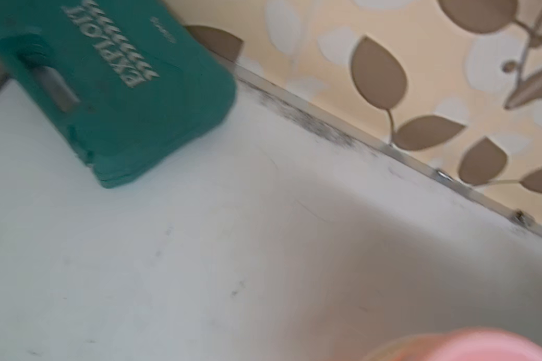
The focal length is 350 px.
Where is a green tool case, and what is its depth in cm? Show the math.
Pixel: (129, 87)
Opposite edges: (36, 102), (160, 0)
Apparent span = √((160 - 36)² + (102 - 0)²) = 161 px
Real span ≈ 18.3 cm
Distance from the camera = focal length × real span / apparent span = 350 × 18.3 / 161 = 39.8 cm
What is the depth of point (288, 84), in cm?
52.8
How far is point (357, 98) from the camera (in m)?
0.515
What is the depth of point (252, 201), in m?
0.433
